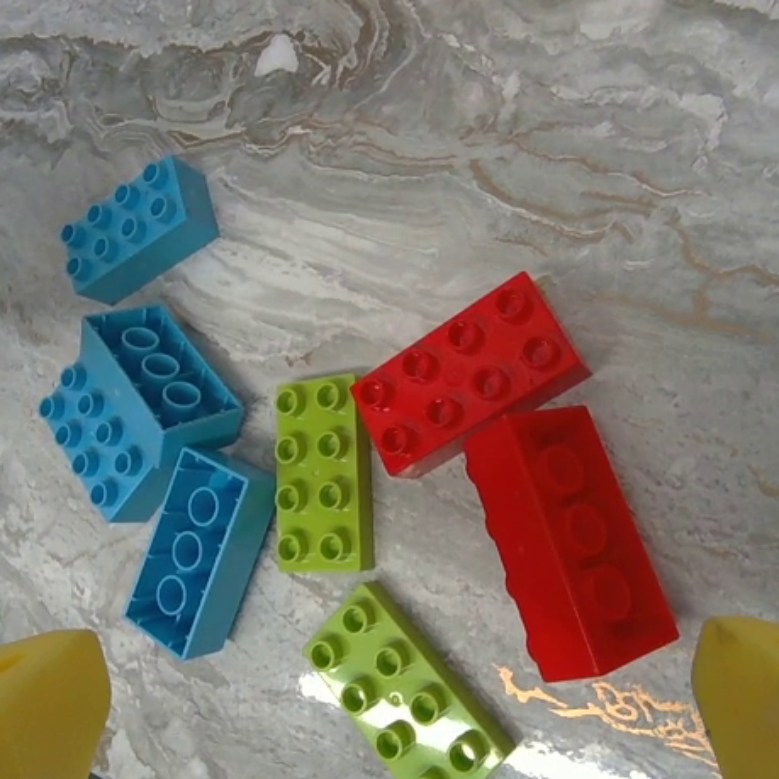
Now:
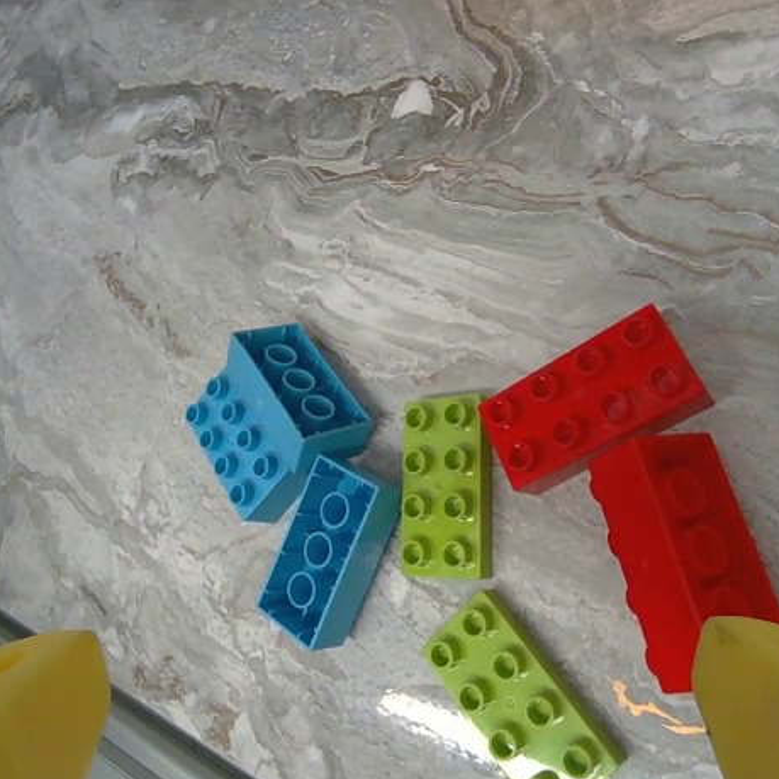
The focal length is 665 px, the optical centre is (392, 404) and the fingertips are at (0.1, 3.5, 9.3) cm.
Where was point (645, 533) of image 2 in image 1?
[520, 515]
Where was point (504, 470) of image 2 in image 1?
[379, 455]
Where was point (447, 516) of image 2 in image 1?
[323, 507]
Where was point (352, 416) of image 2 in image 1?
[220, 403]
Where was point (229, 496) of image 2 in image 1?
[90, 497]
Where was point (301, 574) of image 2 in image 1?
[170, 578]
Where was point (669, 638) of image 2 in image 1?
[549, 623]
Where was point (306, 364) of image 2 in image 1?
[169, 347]
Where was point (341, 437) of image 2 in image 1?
[208, 426]
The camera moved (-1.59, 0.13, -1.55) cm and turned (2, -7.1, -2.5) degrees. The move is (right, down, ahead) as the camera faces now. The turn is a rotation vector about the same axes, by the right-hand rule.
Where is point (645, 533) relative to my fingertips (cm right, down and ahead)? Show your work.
Same point in image 1: (520, 515)
Lens distortion: small
Without the rotation = (520, 515) rotated by (-2, 7.1, 2.5) degrees = (603, 551)
Disparity in x = 603 - 645 = -42 px
Pixels from centre = 603 - 392 = 211 px
Depth = (focal length * move right - pixels from centre * move ahead) / disparity = (665 * (-1.59) - 211 * (-1.55)) / (-42) = (-1057.35 - (-327.05)) / (-42) = -730.3 / (-42) = 17.4 cm
Right of the camera = (x - centre x) * depth / focal length = (645 - 392) * 17.4 / 665 = 6.6 cm
Down from the camera = (y - centre y) * depth / focal length = (533 - 404) * 17.4 / 665 = 3.4 cm
Offset = (right, down, depth) - fingertips = (6.6, 3.4, 17.4) - (0.1, 3.5, 9.3) = (6.5, -0.1, 8.1) cm
Would closing now pinch that exact spot? no
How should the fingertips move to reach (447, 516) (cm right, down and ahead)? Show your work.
Same point in image 1: (323, 507)
Lens distortion: small
Without the rotation = (323, 507) rotated by (-2, 7.1, 2.5) degrees = (401, 529)
Disparity in x = 401 - 447 = -46 px
Pixels from centre = 401 - 392 = 9 px
Depth = (focal length * move right - pixels from centre * move ahead) / disparity = (665 * (-1.59) - 9 * (-1.55)) / (-46) = (-1057.35 - (-13.95)) / (-46) = -1043.4 / (-46) = 22.7 cm
Right of the camera = (x - centre x) * depth / focal length = (447 - 392) * 22.7 / 665 = 1.9 cm
Down from the camera = (y - centre y) * depth / focal length = (516 - 404) * 22.7 / 665 = 3.8 cm
Offset = (right, down, depth) - fingertips = (1.9, 3.8, 22.7) - (0.1, 3.5, 9.3) = (1.8, 0.3, 13.4) cm
Would closing now pinch that exact spot? no
